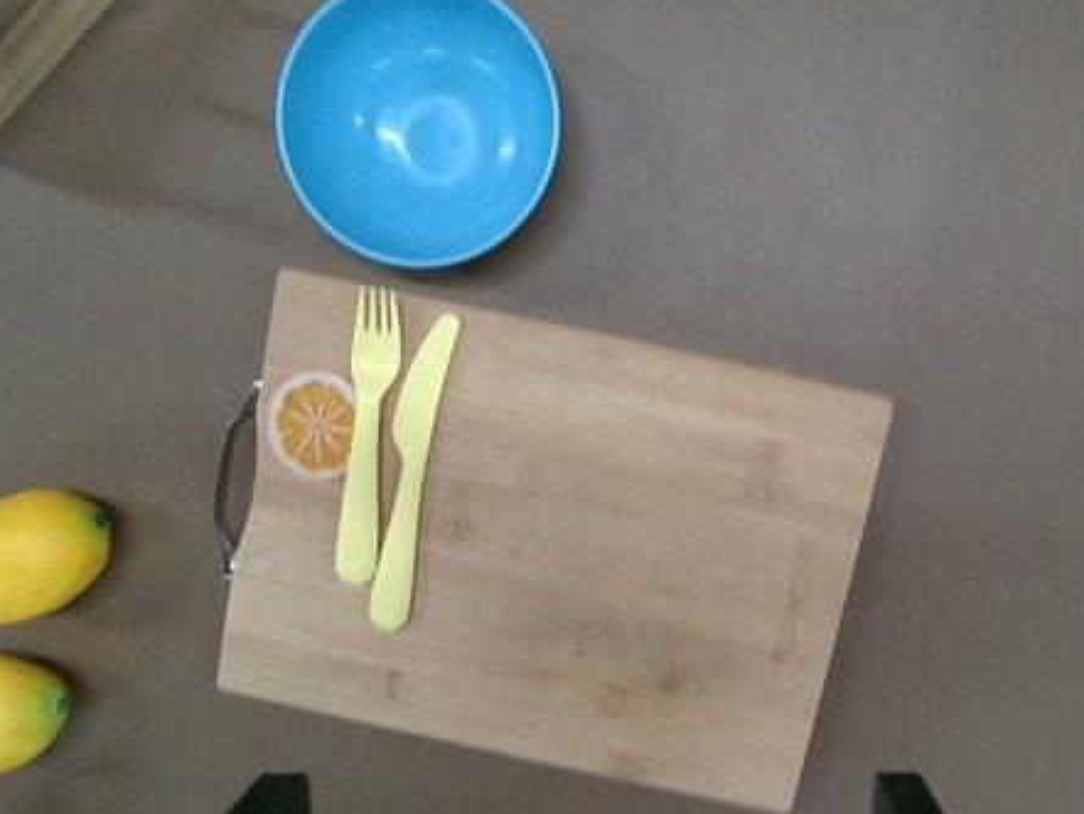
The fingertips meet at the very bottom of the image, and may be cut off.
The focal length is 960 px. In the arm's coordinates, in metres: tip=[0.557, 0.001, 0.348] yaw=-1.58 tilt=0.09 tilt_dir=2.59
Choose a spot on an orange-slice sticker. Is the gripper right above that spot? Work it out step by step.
Orange-slice sticker: pixel (315, 399)
Spot straight below the gripper: (665, 443)
Gap right in the picture ≈ -0.185 m
Gap up in the picture ≈ 0.026 m
Picture right, in the arm's axes = (cos(yaw), sin(yaw)) = (cos(-1.58), sin(-1.58)) = (-0.009, -1.000)
Picture up, in the arm's axes = (-sin(yaw), cos(yaw)) = (1.000, -0.009)
Move = gap right × picture right + gap up × picture up = -0.185 × (-0.009, -1.000) + 0.026 × (1.000, -0.009) = (0.028, 0.185) m
Target = tip + move = (0.557, 0.001) + (0.028, 0.185) = (0.585, 0.186) m
Length of the move = √(0.028² + 0.185²) = 0.187 m
Lined up (within 0.02 m)? 0.187 ≥ 0.02, so no
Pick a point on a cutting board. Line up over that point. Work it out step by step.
Cutting board: pixel (642, 510)
Spot straight below the gripper: (665, 443)
Gap right in the picture ≈ -0.013 m
Gap up in the picture ≈ -0.036 m
Picture right, in the arm's axes = (cos(yaw), sin(yaw)) = (cos(-1.58), sin(-1.58)) = (-0.009, -1.000)
Picture up, in the arm's axes = (-sin(yaw), cos(yaw)) = (1.000, -0.009)
Move = gap right × picture right + gap up × picture up = -0.013 × (-0.009, -1.000) + (-0.036) × (1.000, -0.009) = (-0.036, 0.013) m
Target = tip + move = (0.557, 0.001) + (-0.036, 0.013) = (0.521, 0.014) m
Length of the move = √((-0.036)² + 0.013²) = 0.038 m
Lined up already (within 0.02 m)? 0.038 ≥ 0.02, so no
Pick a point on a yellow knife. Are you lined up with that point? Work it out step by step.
Yellow knife: pixel (431, 367)
Spot straight below the gripper: (665, 443)
Gap right in the picture ≈ -0.123 m
Gap up in the picture ≈ 0.043 m
Picture right, in the arm's axes = (cos(yaw), sin(yaw)) = (cos(-1.58), sin(-1.58)) = (-0.009, -1.000)
Picture up, in the arm's axes = (-sin(yaw), cos(yaw)) = (1.000, -0.009)
Move = gap right × picture right + gap up × picture up = -0.123 × (-0.009, -1.000) + 0.043 × (1.000, -0.009) = (0.044, 0.123) m
Target = tip + move = (0.557, 0.001) + (0.044, 0.123) = (0.601, 0.124) m
Length of the move = √(0.044² + 0.123²) = 0.131 m
Lined up (within 0.02 m)? 0.131 ≥ 0.02, so no
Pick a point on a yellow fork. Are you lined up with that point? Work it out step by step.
Yellow fork: pixel (377, 338)
Spot straight below the gripper: (665, 443)
Gap right in the picture ≈ -0.151 m
Gap up in the picture ≈ 0.059 m
Picture right, in the arm's axes = (cos(yaw), sin(yaw)) = (cos(-1.58), sin(-1.58)) = (-0.009, -1.000)
Picture up, in the arm's axes = (-sin(yaw), cos(yaw)) = (1.000, -0.009)
Move = gap right × picture right + gap up × picture up = -0.151 × (-0.009, -1.000) + 0.059 × (1.000, -0.009) = (0.060, 0.150) m
Target = tip + move = (0.557, 0.001) + (0.060, 0.150) = (0.617, 0.151) m
Length of the move = √(0.060² + 0.150²) = 0.162 m
Lined up (within 0.02 m)? 0.162 ≥ 0.02, so no
